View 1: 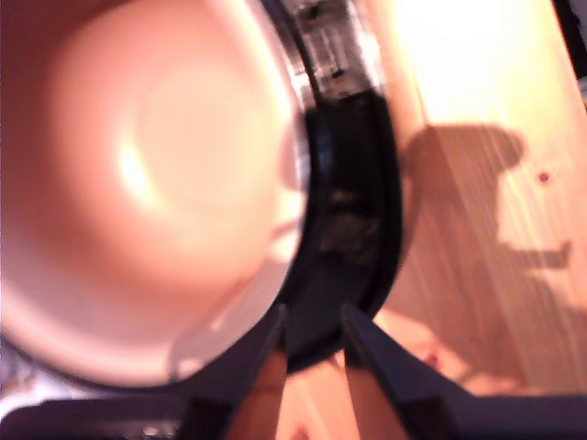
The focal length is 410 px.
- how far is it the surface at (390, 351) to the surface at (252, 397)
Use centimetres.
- About 3.3cm.
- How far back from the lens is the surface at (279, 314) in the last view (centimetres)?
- About 12.0cm.
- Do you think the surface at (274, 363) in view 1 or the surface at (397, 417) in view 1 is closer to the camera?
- The surface at (397, 417) in view 1.
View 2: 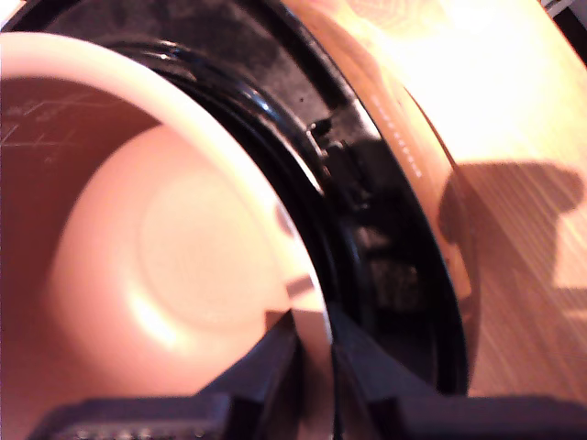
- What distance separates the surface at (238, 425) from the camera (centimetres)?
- About 6.1cm.
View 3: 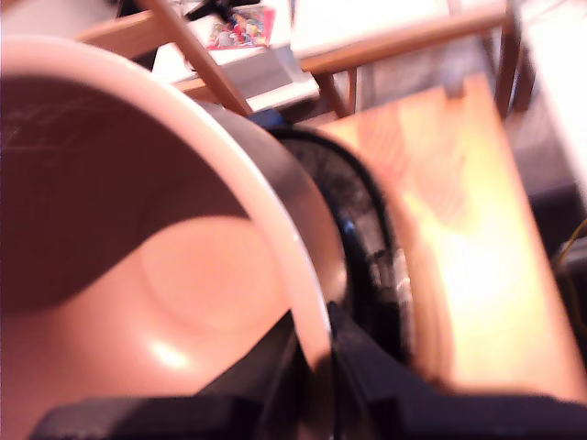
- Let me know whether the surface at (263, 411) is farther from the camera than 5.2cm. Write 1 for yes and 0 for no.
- 1
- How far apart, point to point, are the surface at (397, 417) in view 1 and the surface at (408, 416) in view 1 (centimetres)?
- About 0.6cm.
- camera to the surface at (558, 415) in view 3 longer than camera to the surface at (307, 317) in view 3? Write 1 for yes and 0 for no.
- 0
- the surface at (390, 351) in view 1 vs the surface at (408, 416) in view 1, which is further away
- The surface at (390, 351) in view 1.
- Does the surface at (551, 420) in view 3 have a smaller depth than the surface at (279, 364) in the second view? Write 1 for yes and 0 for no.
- 1
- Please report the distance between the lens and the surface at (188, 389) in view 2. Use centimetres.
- About 17.7cm.
